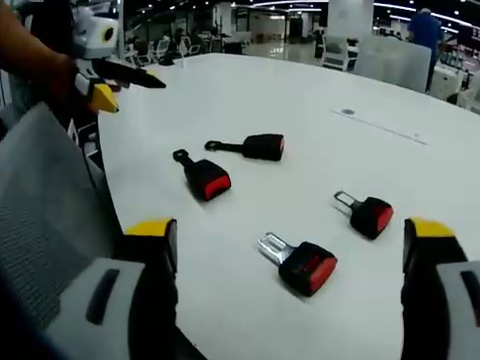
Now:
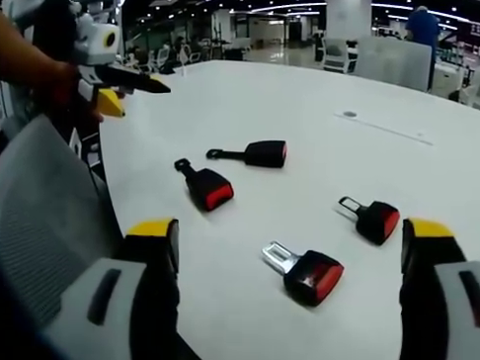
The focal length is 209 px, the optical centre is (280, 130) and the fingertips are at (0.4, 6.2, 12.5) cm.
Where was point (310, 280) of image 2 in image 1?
[304, 271]
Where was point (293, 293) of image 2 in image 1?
[288, 283]
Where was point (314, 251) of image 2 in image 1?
[309, 243]
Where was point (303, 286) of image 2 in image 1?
[297, 277]
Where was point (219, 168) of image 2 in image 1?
[217, 159]
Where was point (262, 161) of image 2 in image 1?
[259, 154]
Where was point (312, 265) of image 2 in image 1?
[307, 256]
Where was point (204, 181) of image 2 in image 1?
[202, 172]
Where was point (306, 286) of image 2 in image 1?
[300, 277]
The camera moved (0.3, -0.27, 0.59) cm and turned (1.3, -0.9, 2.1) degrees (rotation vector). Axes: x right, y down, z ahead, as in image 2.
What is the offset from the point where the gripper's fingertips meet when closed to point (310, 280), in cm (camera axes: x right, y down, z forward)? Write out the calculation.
In image 1: (304, 271)
Lens distortion: too large to triangulate
Estimated depth ≈ 15.5 cm
Right of the camera ≈ 2.8 cm
Down from the camera ≈ 13.9 cm
Offset = (right, down, depth) − fingertips = (2.8, 13.9, 15.5) − (0.4, 6.2, 12.5) = (2.4, 7.7, 3.0) cm
Between the fingers? no
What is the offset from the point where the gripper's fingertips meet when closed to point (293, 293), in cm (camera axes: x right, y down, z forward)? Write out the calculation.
In image 1: (288, 283)
Lens distortion: too large to triangulate
Estimated depth ≈ 16.1 cm
Right of the camera ≈ 1.3 cm
Down from the camera ≈ 16.2 cm
Offset = (right, down, depth) − fingertips = (1.3, 16.2, 16.1) − (0.4, 6.2, 12.5) = (0.9, 10.0, 3.6) cm
Between the fingers? no
